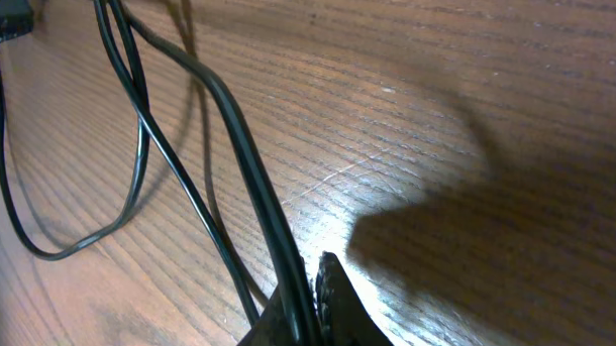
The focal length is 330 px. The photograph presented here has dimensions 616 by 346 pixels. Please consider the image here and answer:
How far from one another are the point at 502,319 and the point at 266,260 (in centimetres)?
8.0

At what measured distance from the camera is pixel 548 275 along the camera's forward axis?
85 mm

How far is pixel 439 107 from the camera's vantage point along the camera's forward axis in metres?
0.096

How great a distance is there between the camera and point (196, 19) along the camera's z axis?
142 millimetres

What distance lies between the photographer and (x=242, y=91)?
13.1cm

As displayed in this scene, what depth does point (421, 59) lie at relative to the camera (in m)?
0.098

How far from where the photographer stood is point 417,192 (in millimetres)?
100

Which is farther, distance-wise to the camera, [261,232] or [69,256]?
[69,256]

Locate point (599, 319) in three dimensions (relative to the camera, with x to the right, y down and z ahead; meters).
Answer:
(0.071, 0.036, 0.081)

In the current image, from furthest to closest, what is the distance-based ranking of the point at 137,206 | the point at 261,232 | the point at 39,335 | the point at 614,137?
1. the point at 39,335
2. the point at 137,206
3. the point at 261,232
4. the point at 614,137

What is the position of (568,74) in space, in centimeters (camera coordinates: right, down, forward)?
(6.5, -2.5, 8.1)

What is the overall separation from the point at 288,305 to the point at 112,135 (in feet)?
0.514

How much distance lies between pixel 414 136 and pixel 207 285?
109mm

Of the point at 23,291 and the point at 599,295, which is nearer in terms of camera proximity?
the point at 599,295

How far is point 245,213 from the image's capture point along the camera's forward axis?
0.133 m

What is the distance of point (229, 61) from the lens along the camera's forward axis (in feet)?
0.439

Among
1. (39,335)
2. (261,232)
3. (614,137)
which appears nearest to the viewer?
(614,137)

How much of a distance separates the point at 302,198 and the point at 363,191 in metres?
0.023

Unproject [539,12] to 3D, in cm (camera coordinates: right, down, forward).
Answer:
(5.9, -4.1, 8.3)

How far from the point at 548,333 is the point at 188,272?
0.135 meters

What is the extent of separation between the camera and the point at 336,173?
113 millimetres

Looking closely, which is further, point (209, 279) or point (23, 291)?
point (23, 291)

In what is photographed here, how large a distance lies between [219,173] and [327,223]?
5.3 centimetres
